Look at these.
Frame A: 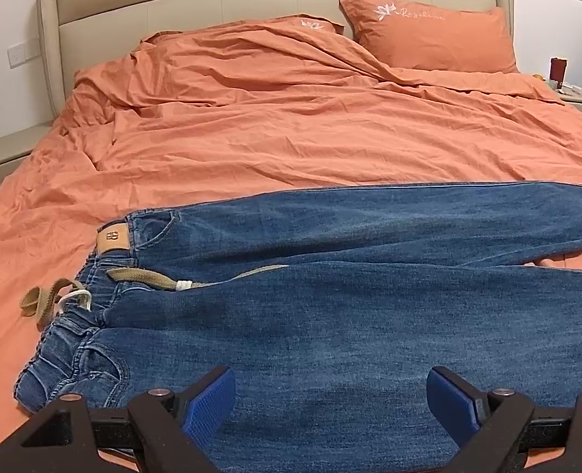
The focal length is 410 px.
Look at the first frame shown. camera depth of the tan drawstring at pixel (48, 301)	383 millimeters
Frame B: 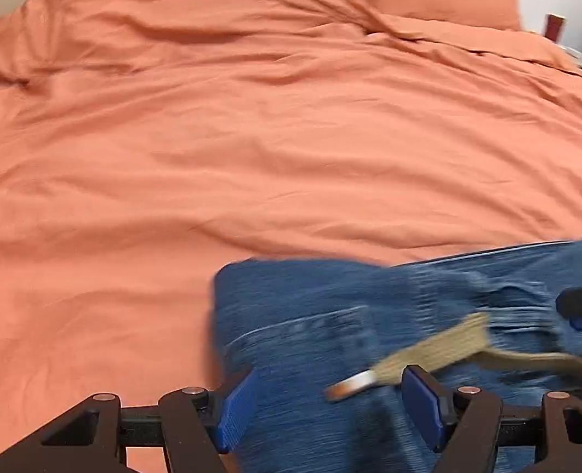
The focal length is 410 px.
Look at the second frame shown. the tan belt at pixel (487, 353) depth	174 millimeters
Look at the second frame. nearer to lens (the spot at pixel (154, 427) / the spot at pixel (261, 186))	The spot at pixel (154, 427)
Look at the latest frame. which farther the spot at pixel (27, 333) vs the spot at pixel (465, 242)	The spot at pixel (465, 242)
